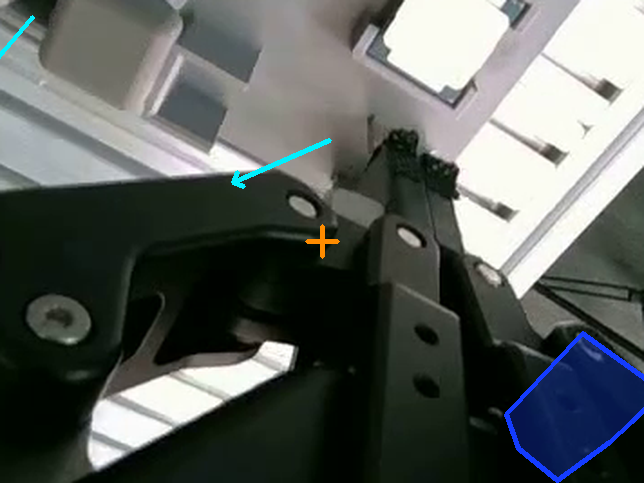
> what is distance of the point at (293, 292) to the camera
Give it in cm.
11.1
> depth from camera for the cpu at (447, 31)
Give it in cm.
30.1
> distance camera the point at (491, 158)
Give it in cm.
35.6
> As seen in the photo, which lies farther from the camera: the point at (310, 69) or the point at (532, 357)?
point at (310, 69)
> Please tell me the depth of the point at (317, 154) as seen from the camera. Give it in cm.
35.4
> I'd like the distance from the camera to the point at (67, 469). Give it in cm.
7.1
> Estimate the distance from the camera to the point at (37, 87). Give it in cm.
35.0
